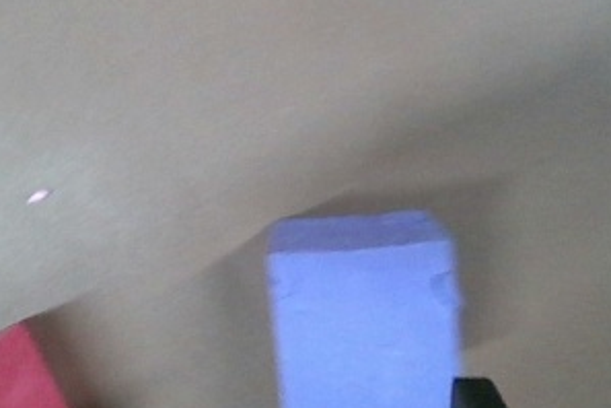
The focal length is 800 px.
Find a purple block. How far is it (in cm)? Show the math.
Position in the image: (358, 322)
Endpoints: (271, 328), (460, 315)
Apparent size = sqrt((460 - 271)**2 + (328 - 315)**2) = 189 px
Real size ~ 6.3 cm
Depth = focal length * real size / apparent size = 800 * 6.3 / 189 = 26.7 cm
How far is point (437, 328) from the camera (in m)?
0.26
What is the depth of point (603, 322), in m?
0.32
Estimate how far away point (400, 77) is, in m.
0.32
